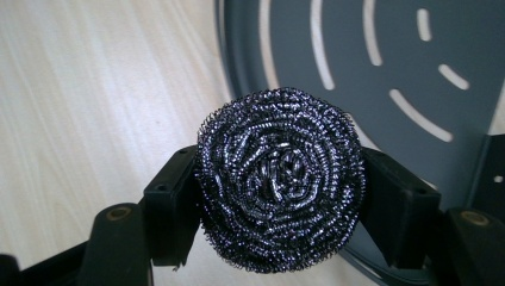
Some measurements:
Compute the depth of the round steel wool scourer in camera coordinates. In millimeters, please. No need to be exact. Don't use digits.
Answer:
Seventy-eight millimetres
How far should the jaws open to grab the round steel wool scourer, in millimeters? No need to be exact. Don't use digits.
Answer:
Fifty-one millimetres
